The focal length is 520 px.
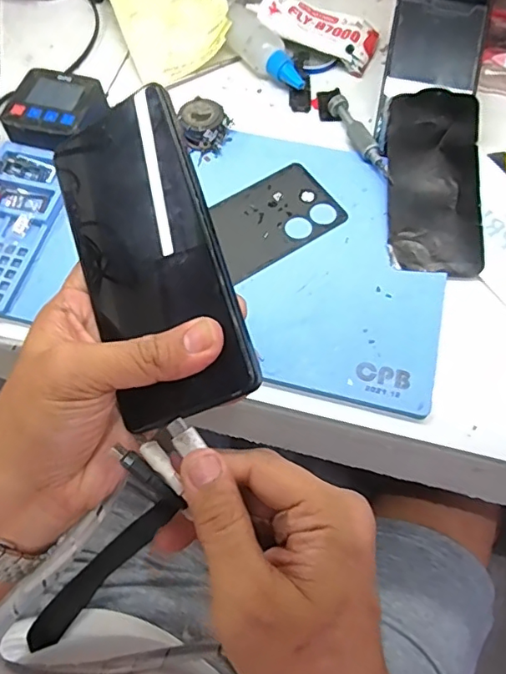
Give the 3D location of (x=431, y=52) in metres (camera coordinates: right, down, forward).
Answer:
(0.152, -0.244, 0.443)

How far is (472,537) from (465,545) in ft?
0.042

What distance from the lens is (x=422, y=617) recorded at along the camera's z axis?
1.497ft

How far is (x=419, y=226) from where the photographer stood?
1.338 ft

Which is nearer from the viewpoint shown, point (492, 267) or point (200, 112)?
point (492, 267)

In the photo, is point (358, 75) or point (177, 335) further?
point (358, 75)

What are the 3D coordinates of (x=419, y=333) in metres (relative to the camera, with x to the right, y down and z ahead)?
(0.121, -0.003, 0.376)

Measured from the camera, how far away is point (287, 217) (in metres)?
0.420

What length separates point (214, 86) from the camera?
0.494 metres

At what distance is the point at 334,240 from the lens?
1.345 feet

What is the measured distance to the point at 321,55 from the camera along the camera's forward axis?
0.500 metres

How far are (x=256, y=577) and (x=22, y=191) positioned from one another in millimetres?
362

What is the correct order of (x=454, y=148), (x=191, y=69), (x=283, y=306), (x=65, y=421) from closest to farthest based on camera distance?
(x=65, y=421) < (x=283, y=306) < (x=454, y=148) < (x=191, y=69)

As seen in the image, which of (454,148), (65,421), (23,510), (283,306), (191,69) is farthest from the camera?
(191,69)

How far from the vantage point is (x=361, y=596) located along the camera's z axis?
215 millimetres

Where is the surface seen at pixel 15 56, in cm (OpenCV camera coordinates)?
(-23.3, -27.6, 50.9)

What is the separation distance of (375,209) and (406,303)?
87 mm

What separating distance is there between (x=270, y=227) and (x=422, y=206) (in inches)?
4.79

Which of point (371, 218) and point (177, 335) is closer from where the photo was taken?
point (177, 335)

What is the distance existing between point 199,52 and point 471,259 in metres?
0.319

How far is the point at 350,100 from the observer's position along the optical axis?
18.99 inches

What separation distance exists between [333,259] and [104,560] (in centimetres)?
31.8

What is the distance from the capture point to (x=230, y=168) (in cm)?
44.3
